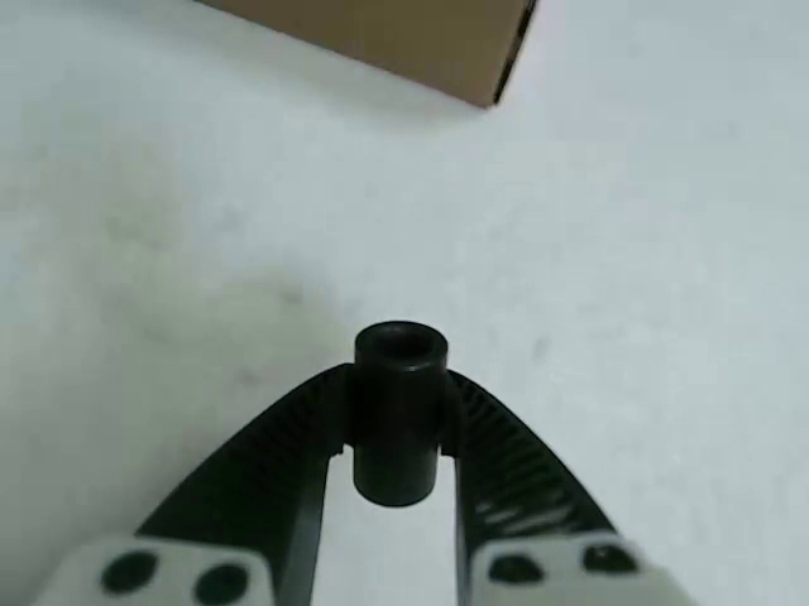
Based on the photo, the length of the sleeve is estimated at forty-three millimetres.
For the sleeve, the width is twenty-four millimetres.
